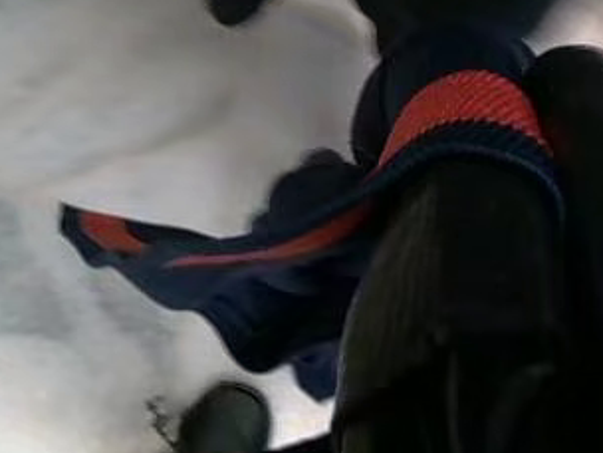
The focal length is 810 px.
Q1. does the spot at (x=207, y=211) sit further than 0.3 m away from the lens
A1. Yes.

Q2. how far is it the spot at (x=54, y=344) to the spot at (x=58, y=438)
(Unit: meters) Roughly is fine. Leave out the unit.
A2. 0.07

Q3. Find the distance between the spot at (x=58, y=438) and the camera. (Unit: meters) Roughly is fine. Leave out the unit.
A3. 0.66

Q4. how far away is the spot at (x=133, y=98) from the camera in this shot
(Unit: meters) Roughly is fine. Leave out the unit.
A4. 0.67

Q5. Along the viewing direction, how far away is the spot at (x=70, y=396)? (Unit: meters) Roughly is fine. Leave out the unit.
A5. 0.66

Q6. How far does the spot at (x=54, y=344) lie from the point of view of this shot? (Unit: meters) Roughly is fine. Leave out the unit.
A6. 0.66

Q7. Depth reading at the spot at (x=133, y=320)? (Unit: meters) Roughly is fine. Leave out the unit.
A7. 0.66

